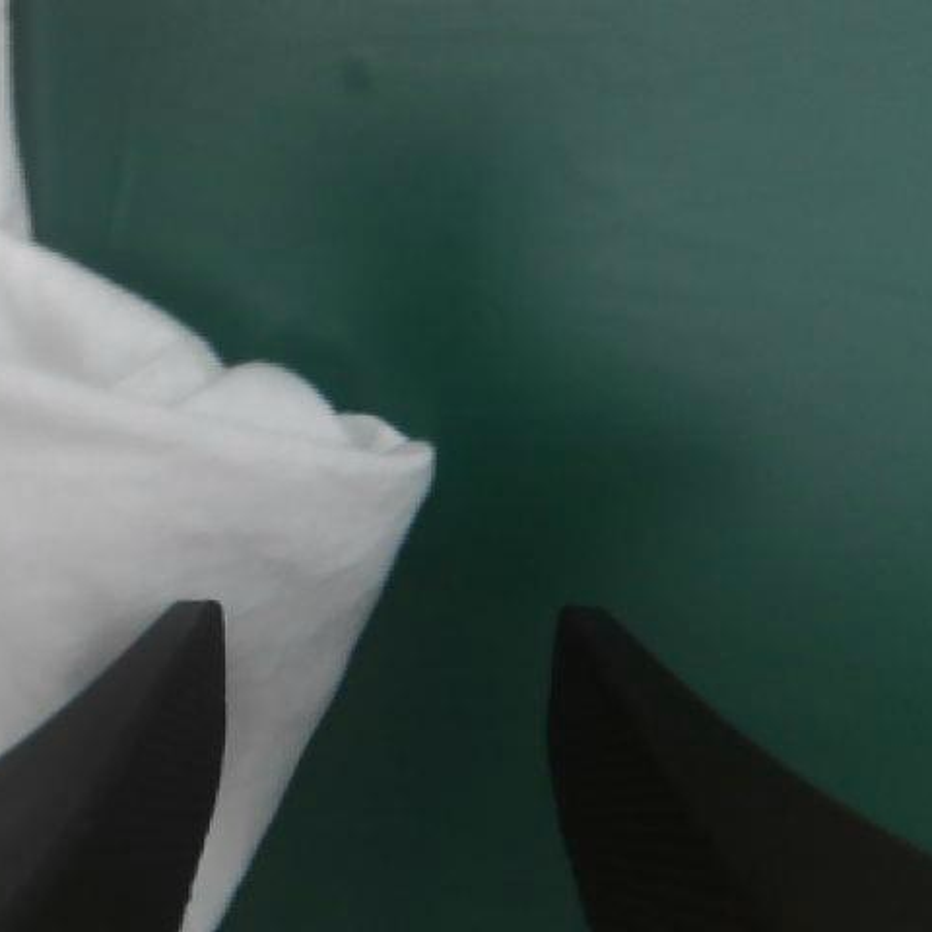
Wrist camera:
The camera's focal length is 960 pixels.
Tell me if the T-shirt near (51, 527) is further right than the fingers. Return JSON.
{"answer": false}
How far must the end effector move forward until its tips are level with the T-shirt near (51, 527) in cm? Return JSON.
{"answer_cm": 2.5}
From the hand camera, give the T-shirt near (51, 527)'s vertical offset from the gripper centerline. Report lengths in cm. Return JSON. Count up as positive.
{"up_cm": 0.8}
